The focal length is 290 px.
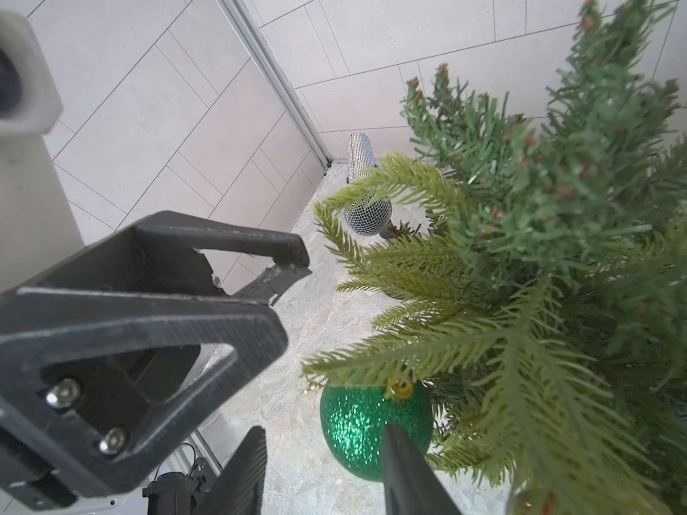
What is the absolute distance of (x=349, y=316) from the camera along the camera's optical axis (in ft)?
1.847

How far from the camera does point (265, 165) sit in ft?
2.372

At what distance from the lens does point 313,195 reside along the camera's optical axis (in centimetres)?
82.2

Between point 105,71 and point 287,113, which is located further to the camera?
point 287,113

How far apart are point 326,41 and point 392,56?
0.132m

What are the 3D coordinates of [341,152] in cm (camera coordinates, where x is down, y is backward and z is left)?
(-26.8, -81.1, 1.0)

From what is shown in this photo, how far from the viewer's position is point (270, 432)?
510 mm

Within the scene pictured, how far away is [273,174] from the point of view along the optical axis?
2.447ft

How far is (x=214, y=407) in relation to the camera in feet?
0.312

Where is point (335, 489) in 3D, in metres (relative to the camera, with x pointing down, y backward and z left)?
(0.325, -0.417, 0.012)

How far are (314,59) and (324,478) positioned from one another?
717 mm

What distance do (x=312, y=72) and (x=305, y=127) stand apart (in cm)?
14.7

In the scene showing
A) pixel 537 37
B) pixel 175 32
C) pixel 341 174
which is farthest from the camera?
pixel 341 174

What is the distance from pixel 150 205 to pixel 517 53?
0.668 m

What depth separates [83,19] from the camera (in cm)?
44.7

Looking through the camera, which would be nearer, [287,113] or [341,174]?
[287,113]

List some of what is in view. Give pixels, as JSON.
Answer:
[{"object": "sparkly silver microphone", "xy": [369, 218]}, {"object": "green glitter bauble", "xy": [370, 428]}]

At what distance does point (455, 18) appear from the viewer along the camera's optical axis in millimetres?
432
